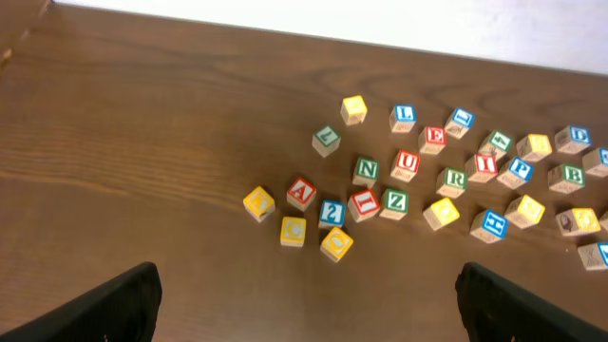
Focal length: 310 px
[request] If a marble started at the wooden cube at column 490, row 223 and rolled straight toward the right edge of the photo, would it cross the photo's centre line?
[reply] no
[request] Which half of a non-mirrored copy of this photo contains the wooden block at column 524, row 212, right or left?
[reply] right
